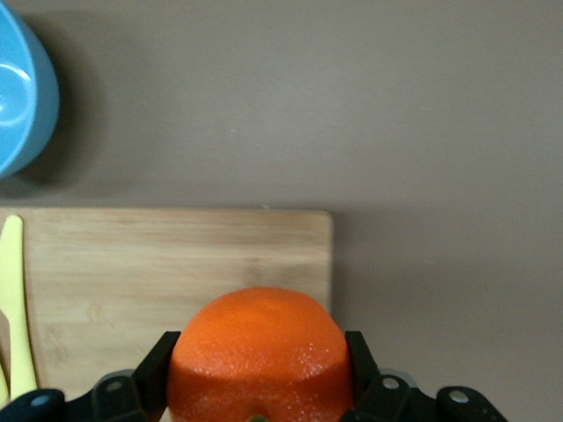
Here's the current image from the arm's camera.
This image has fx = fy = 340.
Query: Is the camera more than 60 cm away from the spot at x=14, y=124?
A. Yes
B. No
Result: B. No
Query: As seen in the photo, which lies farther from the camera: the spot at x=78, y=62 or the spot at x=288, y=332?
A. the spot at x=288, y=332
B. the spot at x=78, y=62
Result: B. the spot at x=78, y=62
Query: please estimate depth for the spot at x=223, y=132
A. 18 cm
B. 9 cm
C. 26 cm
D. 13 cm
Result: C. 26 cm
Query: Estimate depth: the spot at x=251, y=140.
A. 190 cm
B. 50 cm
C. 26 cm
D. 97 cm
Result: C. 26 cm
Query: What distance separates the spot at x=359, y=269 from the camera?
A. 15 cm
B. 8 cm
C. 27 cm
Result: C. 27 cm
